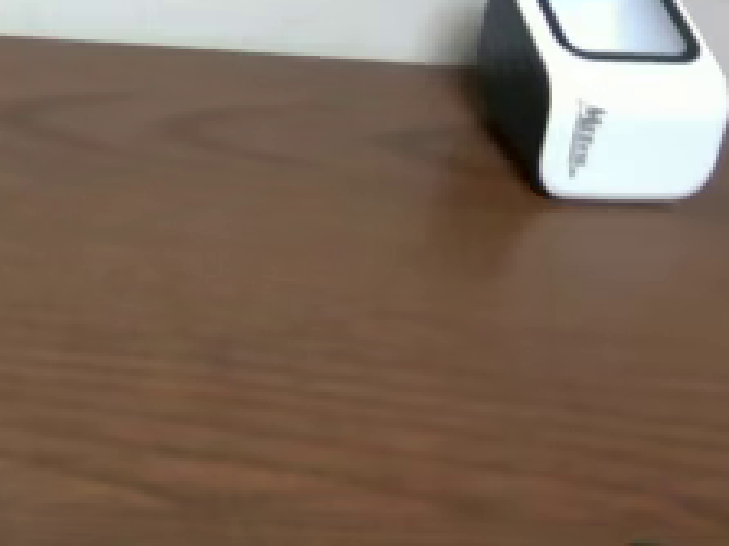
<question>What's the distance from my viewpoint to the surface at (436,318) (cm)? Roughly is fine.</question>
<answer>The camera is 42cm from the surface at (436,318).</answer>
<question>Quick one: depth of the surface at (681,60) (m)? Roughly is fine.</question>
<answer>Close to 0.50m.</answer>
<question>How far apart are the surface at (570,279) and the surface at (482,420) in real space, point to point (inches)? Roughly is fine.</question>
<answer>About 4in apart.</answer>
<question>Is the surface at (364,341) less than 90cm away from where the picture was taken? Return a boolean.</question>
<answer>true</answer>
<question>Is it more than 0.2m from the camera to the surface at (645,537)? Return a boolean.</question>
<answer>true</answer>
